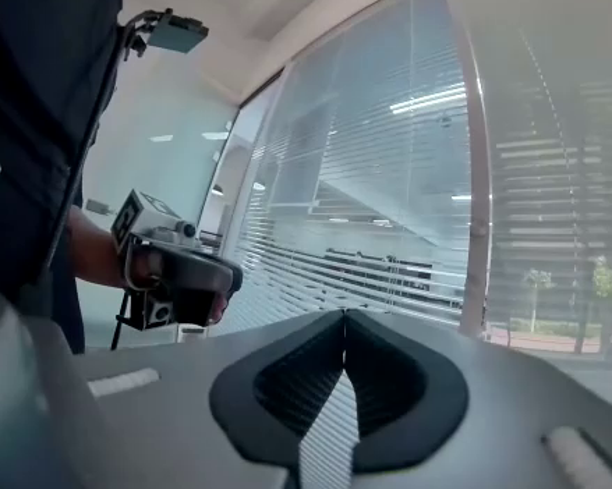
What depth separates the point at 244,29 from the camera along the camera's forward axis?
1.473 m

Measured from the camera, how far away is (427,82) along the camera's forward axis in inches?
14.99

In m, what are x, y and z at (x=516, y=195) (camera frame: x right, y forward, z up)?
(0.318, 0.215, 0.063)

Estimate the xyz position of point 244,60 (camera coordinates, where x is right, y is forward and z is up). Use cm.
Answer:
(-71.0, 162.7, 179.1)

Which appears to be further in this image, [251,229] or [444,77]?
[251,229]

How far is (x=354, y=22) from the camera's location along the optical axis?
66.9cm

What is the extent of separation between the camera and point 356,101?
1.937 feet

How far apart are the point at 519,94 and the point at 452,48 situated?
0.273m

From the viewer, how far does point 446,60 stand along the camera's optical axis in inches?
13.03

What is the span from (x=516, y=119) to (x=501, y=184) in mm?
137

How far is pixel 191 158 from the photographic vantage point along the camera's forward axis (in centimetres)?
152.3

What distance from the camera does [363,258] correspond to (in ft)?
1.540

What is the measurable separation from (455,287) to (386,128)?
431 mm

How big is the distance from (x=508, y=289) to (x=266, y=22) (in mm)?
2607

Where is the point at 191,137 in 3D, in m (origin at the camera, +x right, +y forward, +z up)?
(-0.943, 1.476, 0.806)

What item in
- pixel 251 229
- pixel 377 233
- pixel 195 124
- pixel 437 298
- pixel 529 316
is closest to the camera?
pixel 529 316

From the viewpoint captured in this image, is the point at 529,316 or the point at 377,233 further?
the point at 377,233

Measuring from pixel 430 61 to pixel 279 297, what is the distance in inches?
33.06

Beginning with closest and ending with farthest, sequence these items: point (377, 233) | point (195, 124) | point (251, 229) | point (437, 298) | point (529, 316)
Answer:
point (529, 316) < point (437, 298) < point (377, 233) < point (251, 229) < point (195, 124)

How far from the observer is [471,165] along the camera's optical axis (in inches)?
10.91

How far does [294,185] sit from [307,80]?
64.0 centimetres

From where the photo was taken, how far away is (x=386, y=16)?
0.540 metres

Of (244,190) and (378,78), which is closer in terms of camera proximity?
(378,78)
